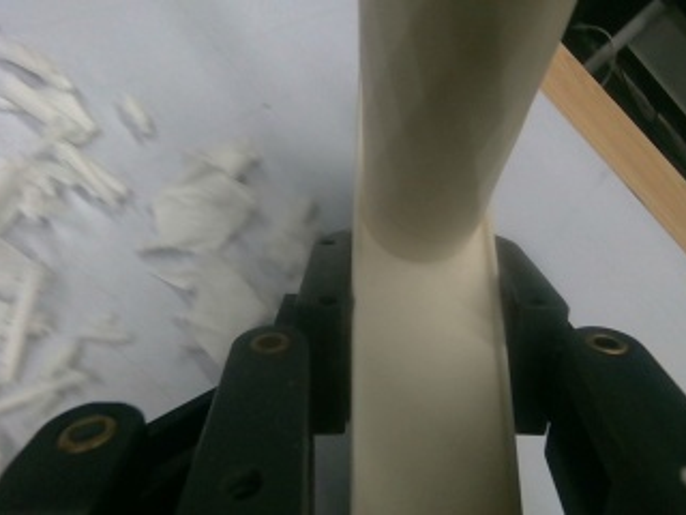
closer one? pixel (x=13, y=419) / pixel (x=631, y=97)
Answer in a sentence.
Pixel (x=13, y=419) is closest.
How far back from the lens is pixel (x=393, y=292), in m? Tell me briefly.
Maybe 0.089 m.
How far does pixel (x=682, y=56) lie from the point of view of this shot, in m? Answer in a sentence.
It's about 1.210 m away.
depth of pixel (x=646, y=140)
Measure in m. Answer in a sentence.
The camera is 0.317 m from pixel (x=646, y=140).
